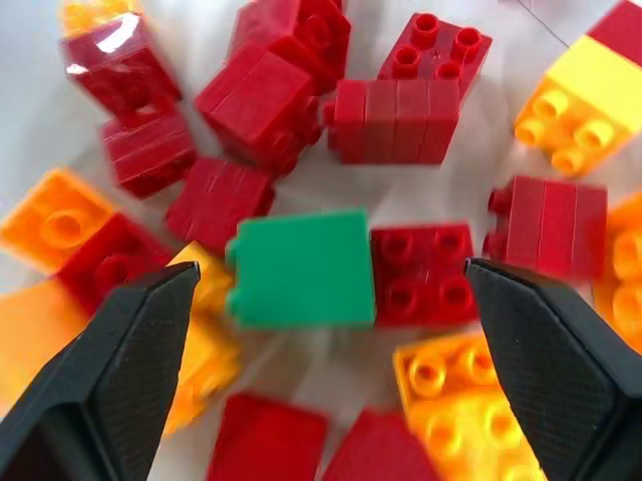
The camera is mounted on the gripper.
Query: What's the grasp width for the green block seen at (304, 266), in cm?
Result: 3.7
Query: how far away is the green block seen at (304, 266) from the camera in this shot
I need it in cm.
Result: 10.6
